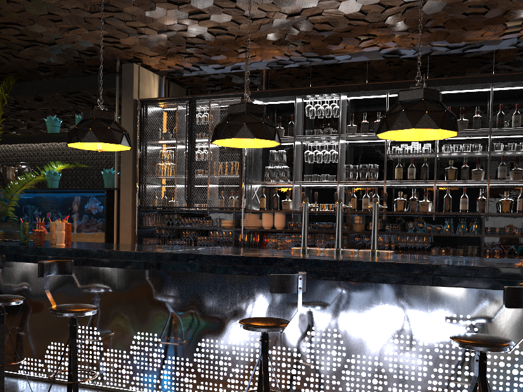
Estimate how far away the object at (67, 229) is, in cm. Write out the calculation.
Edges: (67, 215), (69, 247)
Physical size ≈ 29.0 cm
Apparent size = √((69 − 67)² + (247 − 215)²) = 32 px
Focal length ≈ 560 px
Distance = focal length × physical size ÷ apparent size = 560 × 29.0 ÷ 32 = 507.5 cm
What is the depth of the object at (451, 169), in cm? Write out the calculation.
Edges: (451, 159), (451, 180)
Physical size ≈ 24.4 cm
Apparent size = 180 − 159 = 21 px
Distance = focal length × physical size ÷ apparent size = 560 × 24.4 ÷ 21 = 650.7 cm
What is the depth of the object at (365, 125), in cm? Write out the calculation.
Edges: (365, 112), (364, 134)
Physical size ≈ 27.1 cm
Apparent size = √((365 − 364)² + (134 − 112)²) = 22 px
Distance = focal length × physical size ÷ apparent size = 560 × 27.1 ÷ 22 = 689.8 cm
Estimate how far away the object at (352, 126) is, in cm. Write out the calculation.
Edges: (351, 113), (351, 134)
Physical size ≈ 26.0 cm
Apparent size = 134 − 113 = 21 px
Distance = focal length × physical size ÷ apparent size = 560 × 26.0 ÷ 21 = 693.3 cm
